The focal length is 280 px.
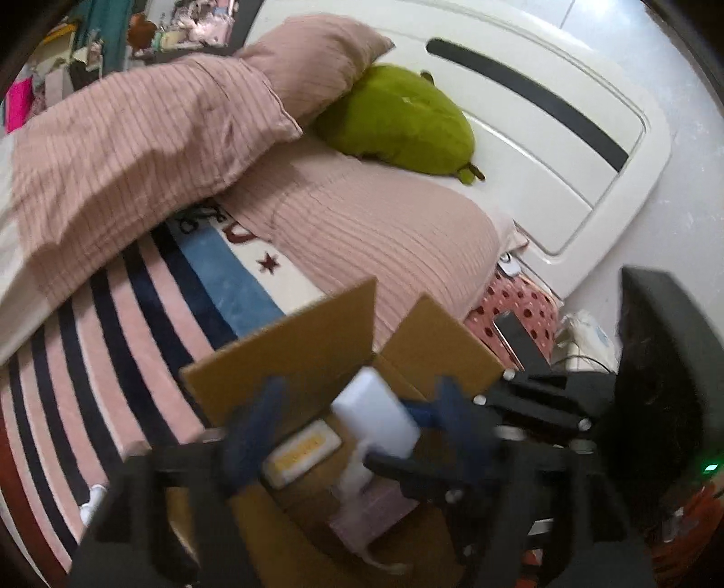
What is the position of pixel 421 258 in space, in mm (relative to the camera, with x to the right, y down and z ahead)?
(77, -59, 341)

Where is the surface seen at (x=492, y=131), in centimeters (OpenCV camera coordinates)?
(29.0, -38.3, 47.0)

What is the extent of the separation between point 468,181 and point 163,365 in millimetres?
589

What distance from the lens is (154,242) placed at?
34.4 centimetres

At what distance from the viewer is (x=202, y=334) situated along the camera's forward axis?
0.290m

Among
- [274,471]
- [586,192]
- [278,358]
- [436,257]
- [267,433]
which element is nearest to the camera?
[267,433]

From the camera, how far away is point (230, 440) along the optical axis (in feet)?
0.248

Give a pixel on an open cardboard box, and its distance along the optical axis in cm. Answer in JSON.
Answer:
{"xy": [290, 343], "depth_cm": 15.0}

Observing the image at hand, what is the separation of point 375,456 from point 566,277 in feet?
2.031

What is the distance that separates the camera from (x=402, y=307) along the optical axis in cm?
32.4

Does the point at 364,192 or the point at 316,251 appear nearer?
the point at 316,251

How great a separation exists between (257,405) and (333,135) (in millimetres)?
535

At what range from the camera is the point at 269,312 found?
13.23 inches

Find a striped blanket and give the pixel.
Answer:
(114, 325)

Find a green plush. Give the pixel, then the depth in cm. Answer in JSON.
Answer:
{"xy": [398, 123], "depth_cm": 41.6}

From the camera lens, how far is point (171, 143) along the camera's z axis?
0.245 metres

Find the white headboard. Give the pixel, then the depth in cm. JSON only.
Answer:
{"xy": [565, 149], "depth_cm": 38.8}

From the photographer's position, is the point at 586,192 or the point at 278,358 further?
the point at 586,192

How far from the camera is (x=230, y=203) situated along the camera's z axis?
0.403 metres

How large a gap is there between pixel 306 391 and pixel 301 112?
0.422 m

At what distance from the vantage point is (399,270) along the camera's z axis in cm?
33.3
